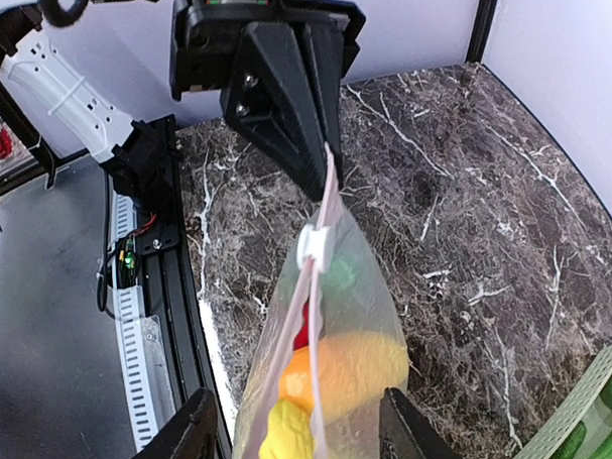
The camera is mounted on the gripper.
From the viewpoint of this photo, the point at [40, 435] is 0.339m away.
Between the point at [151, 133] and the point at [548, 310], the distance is 0.606m.
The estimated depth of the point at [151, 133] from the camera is 0.426m.
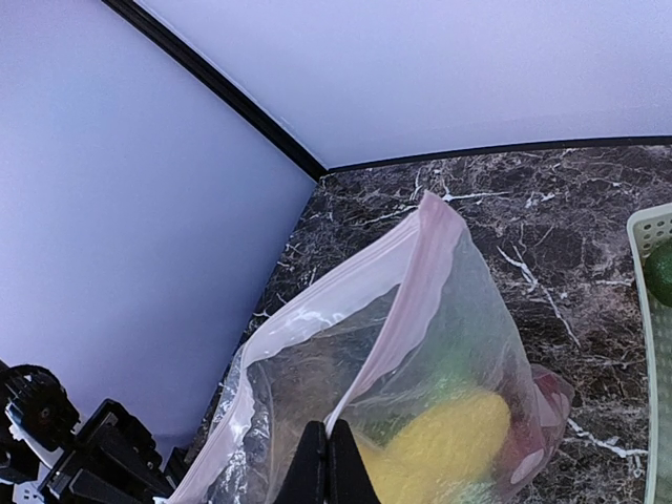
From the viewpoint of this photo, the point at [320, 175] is 0.860m away.
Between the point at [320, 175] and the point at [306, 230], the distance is 0.184m.
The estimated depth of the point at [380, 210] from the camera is 0.619m.
